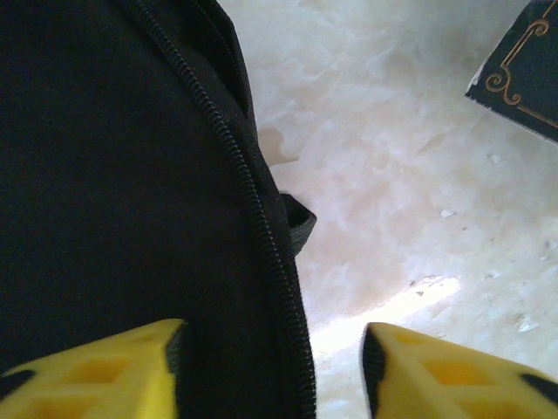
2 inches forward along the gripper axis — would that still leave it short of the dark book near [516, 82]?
yes
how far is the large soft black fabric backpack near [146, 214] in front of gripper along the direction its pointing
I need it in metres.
Still 0.030 metres.
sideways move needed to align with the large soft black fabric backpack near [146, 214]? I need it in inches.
About 1.7 inches left.
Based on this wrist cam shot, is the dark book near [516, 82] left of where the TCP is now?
no
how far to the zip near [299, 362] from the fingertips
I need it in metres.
My estimate: 0.009 metres.
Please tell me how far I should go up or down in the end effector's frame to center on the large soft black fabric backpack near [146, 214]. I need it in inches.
Move 0.9 inches up.
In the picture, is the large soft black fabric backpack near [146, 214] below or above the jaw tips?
In the picture, the large soft black fabric backpack near [146, 214] is above the jaw tips.
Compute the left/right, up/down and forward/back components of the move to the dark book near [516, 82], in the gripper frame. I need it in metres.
Move 0.106 metres right, 0.058 metres up and 0.091 metres forward.
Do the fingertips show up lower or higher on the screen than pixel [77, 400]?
The fingertips are higher in the photo.
